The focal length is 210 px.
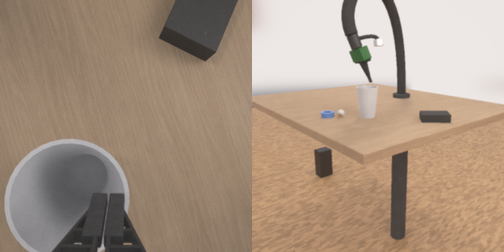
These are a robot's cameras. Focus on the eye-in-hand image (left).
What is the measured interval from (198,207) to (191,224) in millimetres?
22

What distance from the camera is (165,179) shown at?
0.255m

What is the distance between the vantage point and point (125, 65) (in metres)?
0.264

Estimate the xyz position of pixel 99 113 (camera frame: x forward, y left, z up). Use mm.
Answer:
(255, 32, 16)

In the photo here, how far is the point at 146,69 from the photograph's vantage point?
0.266 m

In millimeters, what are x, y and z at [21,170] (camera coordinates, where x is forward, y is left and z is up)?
(137, 69, -29)

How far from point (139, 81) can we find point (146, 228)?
0.182m

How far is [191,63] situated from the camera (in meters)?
0.272

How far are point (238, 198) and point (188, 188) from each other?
0.068 m

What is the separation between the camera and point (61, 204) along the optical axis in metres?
0.200

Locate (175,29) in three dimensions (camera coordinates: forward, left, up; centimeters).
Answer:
(24.3, -5.8, 11.2)

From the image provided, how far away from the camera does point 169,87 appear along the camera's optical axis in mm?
266

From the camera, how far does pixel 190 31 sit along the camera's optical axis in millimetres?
245

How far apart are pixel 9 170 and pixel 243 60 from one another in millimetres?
328

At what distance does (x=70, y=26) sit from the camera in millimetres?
262

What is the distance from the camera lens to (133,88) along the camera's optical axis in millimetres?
262
